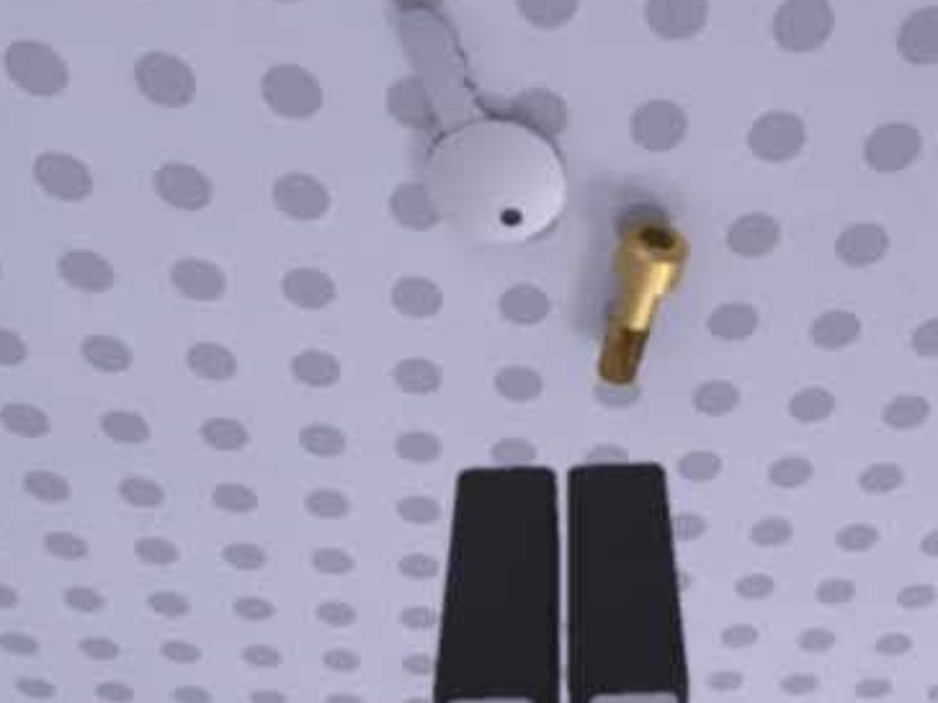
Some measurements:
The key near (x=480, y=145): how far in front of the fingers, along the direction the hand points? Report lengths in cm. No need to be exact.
8 cm
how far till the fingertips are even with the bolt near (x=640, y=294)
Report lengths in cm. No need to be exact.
7 cm
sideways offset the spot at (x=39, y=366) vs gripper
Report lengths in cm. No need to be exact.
left 11 cm
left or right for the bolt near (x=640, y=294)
right
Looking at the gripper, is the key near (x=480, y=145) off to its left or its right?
left
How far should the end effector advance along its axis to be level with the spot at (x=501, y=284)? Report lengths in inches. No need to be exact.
3 in
